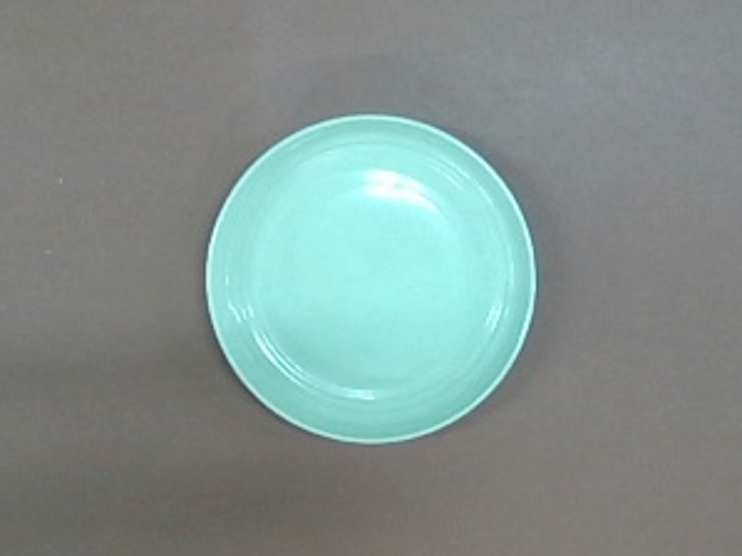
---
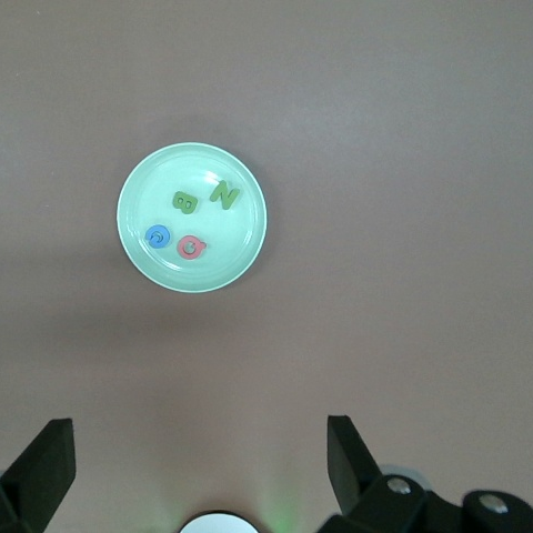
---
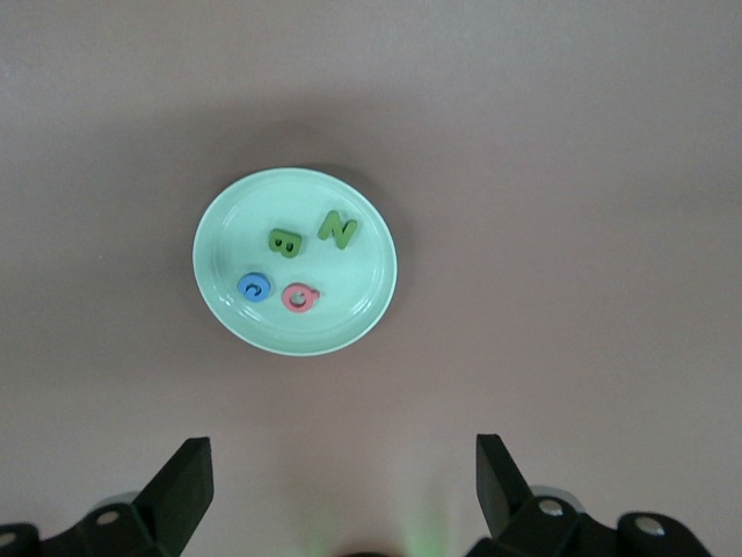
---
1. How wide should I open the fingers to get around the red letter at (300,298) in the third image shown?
3.2 cm.
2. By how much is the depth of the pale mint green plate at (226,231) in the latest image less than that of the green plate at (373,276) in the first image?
15.8 cm.
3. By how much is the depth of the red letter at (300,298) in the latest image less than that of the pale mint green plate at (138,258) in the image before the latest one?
11.3 cm.
